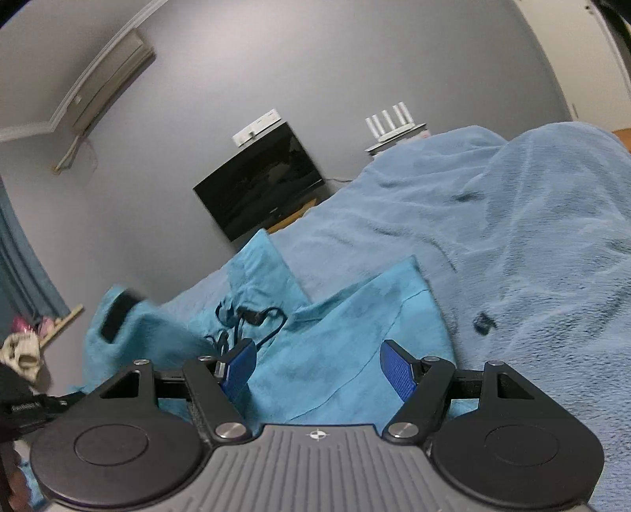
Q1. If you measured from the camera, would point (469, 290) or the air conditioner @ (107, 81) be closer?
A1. point (469, 290)

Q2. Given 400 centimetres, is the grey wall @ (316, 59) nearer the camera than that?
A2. Yes

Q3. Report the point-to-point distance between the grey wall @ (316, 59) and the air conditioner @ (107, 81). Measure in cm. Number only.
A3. 182

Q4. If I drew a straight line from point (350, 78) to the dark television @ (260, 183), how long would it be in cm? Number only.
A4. 98

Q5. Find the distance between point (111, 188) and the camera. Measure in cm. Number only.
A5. 210

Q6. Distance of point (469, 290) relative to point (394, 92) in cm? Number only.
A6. 193

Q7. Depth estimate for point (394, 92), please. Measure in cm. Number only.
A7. 170

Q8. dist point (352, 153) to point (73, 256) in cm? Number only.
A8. 246

